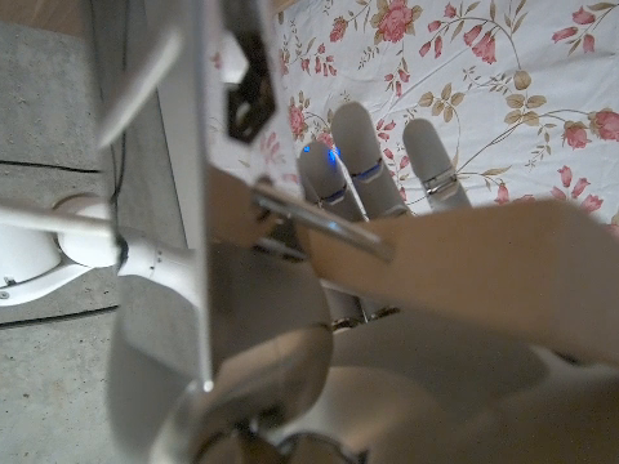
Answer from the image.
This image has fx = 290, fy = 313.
1. Distance from camera to point <618, 80>: does it exceed 64cm? Reply YES or NO.
NO
2. Work out which of point <59, 101> and point <399, 36> is closer to the camera.
point <399, 36>
3. Determine whether point <48, 145> or point <424, 26> is closer to the camera.
point <424, 26>
4. What's the distance between point <93, 300> and point <59, 101>? Round it.
about 43cm
